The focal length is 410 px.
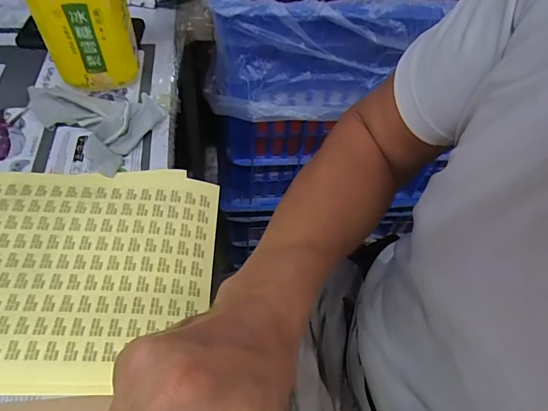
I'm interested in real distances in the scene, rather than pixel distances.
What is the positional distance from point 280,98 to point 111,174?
0.877 ft

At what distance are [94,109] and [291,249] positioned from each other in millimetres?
329

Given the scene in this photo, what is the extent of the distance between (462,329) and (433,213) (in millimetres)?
75

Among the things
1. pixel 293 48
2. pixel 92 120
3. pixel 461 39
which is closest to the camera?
pixel 461 39

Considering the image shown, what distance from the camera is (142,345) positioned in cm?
18.6

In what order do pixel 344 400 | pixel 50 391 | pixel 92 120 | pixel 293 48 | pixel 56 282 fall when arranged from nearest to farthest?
pixel 50 391 → pixel 56 282 → pixel 344 400 → pixel 92 120 → pixel 293 48

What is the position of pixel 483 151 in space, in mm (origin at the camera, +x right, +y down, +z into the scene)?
(120, -31, 233)

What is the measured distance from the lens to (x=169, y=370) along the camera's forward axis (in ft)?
0.559

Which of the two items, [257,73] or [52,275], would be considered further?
[257,73]

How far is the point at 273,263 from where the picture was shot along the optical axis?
0.264 meters

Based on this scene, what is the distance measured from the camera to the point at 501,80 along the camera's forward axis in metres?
0.229

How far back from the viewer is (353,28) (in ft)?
1.627

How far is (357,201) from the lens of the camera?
0.326 metres

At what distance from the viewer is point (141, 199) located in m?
0.417

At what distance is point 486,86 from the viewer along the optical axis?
243 mm

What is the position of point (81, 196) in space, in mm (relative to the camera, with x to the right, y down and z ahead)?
(-198, -9, 416)

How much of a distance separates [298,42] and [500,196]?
1.205ft

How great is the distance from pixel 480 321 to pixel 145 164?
14.08 inches

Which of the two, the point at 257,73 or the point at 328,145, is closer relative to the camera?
the point at 328,145

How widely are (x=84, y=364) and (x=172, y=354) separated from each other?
189 millimetres

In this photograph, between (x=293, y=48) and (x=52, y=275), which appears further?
(x=293, y=48)

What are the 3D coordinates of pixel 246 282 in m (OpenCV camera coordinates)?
(-0.018, 0.049, 0.258)

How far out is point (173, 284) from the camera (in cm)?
37.0
